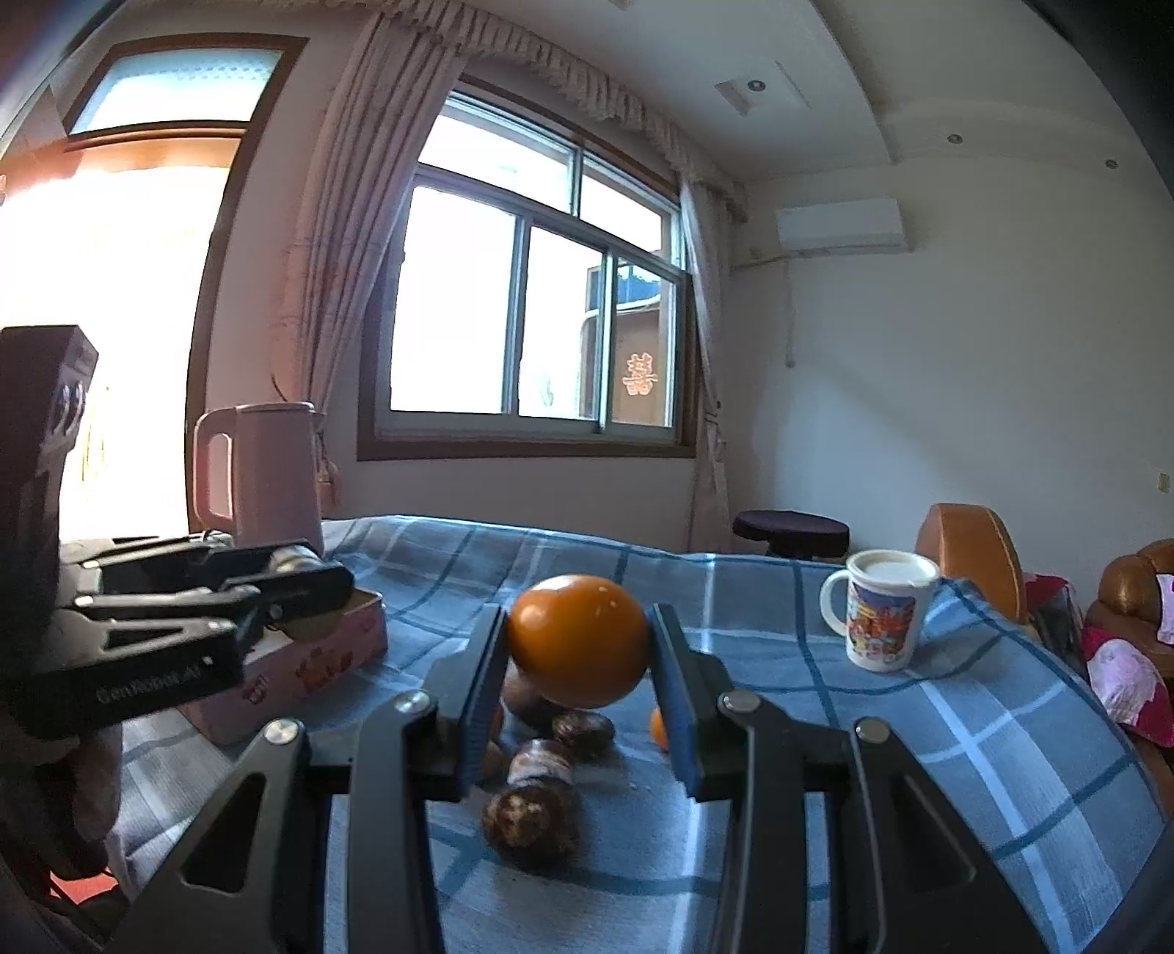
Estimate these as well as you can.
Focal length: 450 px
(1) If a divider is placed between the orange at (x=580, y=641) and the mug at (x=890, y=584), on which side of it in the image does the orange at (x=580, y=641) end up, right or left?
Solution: left
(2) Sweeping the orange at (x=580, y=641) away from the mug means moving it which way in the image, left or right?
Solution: left
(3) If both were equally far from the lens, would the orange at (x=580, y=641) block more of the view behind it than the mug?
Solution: no
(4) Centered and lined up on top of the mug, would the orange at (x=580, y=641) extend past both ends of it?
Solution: no
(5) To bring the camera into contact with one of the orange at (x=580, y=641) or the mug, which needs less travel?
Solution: the orange
